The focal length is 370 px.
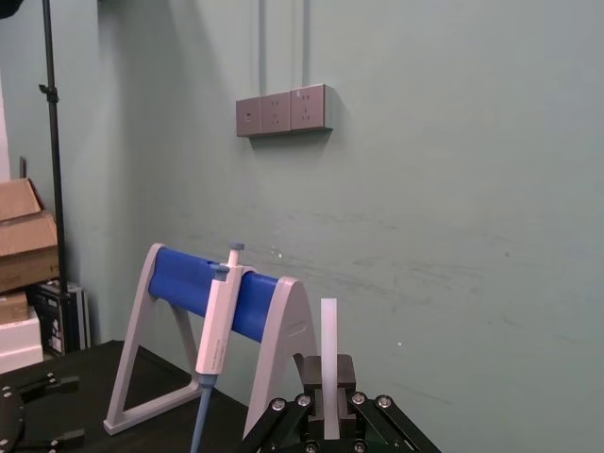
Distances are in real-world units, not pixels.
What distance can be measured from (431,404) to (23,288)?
1.723 metres

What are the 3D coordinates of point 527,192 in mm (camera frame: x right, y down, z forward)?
(346, -62, 576)

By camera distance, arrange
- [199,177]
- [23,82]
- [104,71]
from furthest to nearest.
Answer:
[23,82], [104,71], [199,177]

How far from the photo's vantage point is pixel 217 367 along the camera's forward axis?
1.324 feet

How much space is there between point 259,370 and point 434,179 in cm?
46.1

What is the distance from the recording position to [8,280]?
1.532 metres

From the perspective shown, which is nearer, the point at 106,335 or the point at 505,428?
the point at 505,428

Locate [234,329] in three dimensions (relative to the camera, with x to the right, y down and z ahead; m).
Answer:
(-0.080, 0.110, 0.419)

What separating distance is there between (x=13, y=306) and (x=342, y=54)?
1576mm

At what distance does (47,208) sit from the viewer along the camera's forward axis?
180.7 centimetres

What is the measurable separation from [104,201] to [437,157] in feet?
4.235

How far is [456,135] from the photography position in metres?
0.632

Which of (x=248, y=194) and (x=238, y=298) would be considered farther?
(x=248, y=194)

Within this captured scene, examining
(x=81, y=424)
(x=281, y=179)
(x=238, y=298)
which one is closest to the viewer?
(x=238, y=298)

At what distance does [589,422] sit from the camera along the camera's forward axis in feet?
1.810

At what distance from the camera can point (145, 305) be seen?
54.8cm

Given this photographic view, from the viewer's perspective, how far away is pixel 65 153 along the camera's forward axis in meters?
1.634

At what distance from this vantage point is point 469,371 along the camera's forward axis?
0.653 m

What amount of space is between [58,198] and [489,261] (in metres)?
1.091

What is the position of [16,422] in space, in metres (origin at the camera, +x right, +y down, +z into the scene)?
(-0.296, 0.194, 0.378)

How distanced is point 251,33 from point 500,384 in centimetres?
91.2

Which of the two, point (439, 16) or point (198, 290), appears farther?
point (439, 16)

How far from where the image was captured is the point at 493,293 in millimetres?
618
